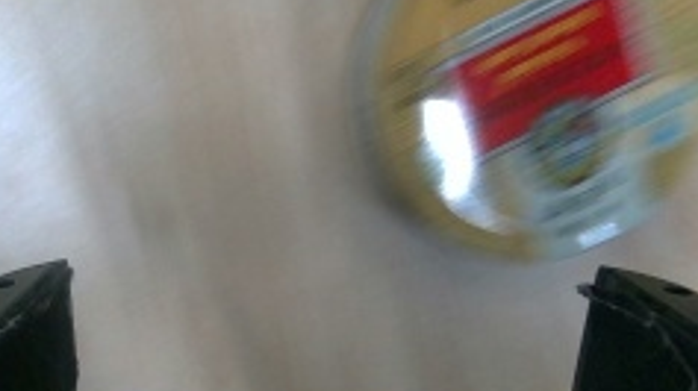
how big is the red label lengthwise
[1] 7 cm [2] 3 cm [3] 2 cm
2
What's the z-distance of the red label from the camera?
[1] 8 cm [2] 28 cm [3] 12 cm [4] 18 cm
3
